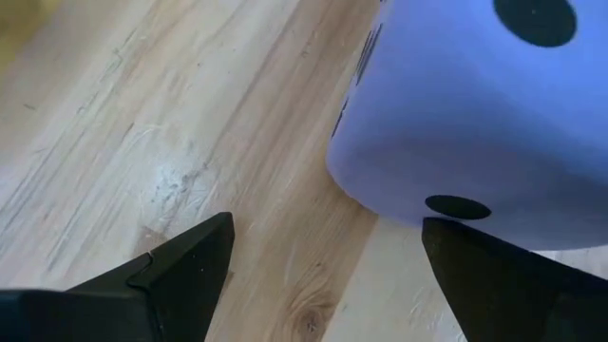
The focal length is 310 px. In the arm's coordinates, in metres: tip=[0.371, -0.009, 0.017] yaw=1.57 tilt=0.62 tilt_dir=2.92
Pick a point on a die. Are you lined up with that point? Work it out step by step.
Die: at (475, 114)
Going straight down, the gripper lands at: (320, 232)
Offset right in the image ≈ 0.013 m
Offset up in the image ≈ 0.016 m
Image right, in the arm's axes = (cos(yaw), sin(yaw)) = (cos(1.57), sin(1.57)) = (0.001, 1.000)
Image up, in the arm's axes = (-sin(yaw), cos(yaw)) = (-1.000, 0.001)
Move = offset right · image right + offset up · image up = 0.013 · (0.001, 1.000) + 0.016 · (-1.000, 0.001) = (-0.016, 0.013) m
New position = tip + move = (0.371, -0.009) + (-0.016, 0.013) = (0.355, 0.004) m
Length of the move = √((-0.016)² + 0.013²) = 0.021 m
Lined up (within 0.02 m)? 0.021 ≥ 0.02, so no
